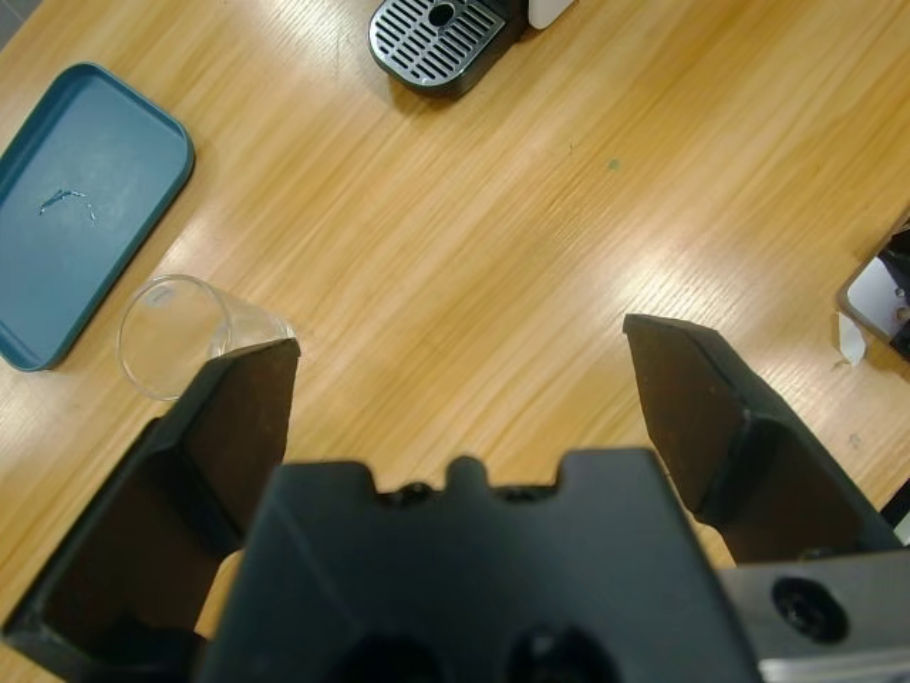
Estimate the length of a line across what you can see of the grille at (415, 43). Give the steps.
Actual span ≈ 8.3 cm
Endpoints: (371, 43), (488, 43)
Apparent span = 488 - 371 = 117 px
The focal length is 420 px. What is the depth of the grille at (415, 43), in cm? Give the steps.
Distance from the camera = focal length * actual span / apparent span = 420 * 8.3 / 117 = 29.8 cm
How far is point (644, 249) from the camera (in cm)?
29.0
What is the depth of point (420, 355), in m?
0.305
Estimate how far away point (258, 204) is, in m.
0.328
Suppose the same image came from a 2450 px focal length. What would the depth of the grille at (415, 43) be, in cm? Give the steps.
Distance from the camera = focal length * actual span / apparent span = 2450 * 8.3 / 117 = 173.8 cm
